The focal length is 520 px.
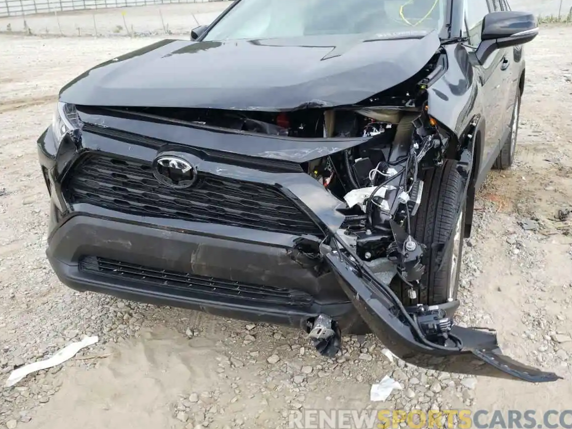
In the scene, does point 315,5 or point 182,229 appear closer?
point 182,229

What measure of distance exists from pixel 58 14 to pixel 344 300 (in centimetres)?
4696

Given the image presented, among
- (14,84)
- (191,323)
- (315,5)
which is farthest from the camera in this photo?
(14,84)

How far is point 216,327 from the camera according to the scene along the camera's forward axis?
266 centimetres

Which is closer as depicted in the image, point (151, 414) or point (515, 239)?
point (151, 414)

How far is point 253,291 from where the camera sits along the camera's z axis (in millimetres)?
1967

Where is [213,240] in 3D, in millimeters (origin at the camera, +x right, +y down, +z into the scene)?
(-262, 93, 1893)

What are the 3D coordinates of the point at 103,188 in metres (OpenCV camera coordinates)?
(-0.72, -0.10, 2.08)

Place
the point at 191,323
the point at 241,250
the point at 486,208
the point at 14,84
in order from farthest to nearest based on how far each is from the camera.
the point at 14,84, the point at 486,208, the point at 191,323, the point at 241,250

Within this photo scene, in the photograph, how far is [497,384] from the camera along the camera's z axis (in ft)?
7.23

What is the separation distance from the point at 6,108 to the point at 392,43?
6.94 m

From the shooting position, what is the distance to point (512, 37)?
108 inches

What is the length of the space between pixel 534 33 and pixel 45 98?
7.39m

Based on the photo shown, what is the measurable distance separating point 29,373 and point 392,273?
1719 mm

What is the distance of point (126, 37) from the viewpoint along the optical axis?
20233 millimetres

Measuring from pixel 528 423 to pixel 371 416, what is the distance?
1.98ft

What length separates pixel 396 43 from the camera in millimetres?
2264

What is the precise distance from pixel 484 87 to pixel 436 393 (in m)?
1.60

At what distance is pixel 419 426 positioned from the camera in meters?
2.04

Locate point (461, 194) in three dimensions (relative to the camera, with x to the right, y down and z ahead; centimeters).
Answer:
(74, -8, 218)

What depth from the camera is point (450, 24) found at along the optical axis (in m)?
2.77

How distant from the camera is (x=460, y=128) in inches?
86.8

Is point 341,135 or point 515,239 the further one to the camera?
point 515,239
